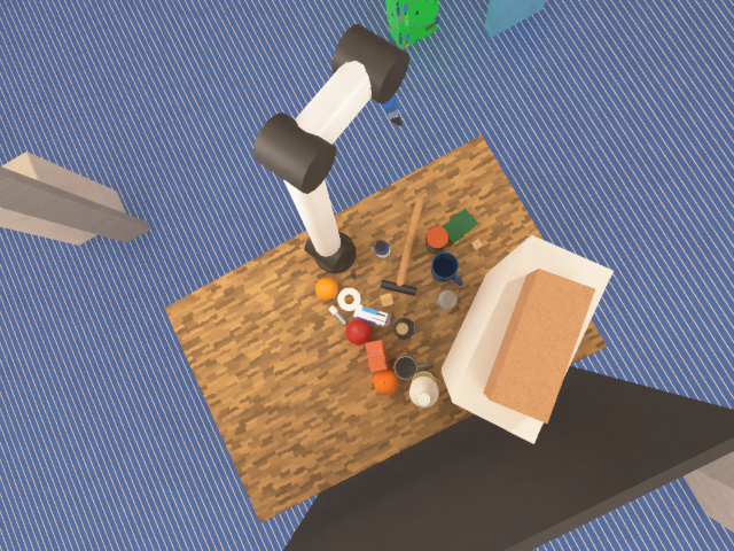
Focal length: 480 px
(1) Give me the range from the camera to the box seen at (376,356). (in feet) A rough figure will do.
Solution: 4
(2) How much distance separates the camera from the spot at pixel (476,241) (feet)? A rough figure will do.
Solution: 5
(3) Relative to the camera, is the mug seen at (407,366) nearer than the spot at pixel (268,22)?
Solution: yep
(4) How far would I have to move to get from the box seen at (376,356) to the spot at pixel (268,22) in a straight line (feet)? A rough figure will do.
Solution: 7
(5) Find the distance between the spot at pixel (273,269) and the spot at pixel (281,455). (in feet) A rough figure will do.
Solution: 2
